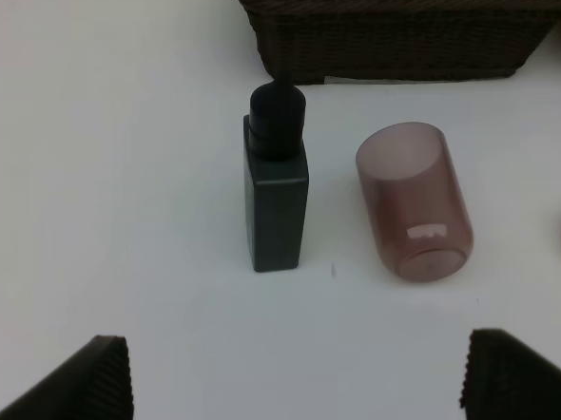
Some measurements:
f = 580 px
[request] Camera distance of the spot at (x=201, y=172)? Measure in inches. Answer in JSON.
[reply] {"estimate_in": 18.6}
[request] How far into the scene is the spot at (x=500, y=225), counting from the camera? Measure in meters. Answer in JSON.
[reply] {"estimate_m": 0.448}
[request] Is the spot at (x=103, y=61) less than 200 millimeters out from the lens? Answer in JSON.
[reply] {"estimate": false}
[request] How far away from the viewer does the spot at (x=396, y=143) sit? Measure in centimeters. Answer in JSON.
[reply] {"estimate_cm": 40.9}
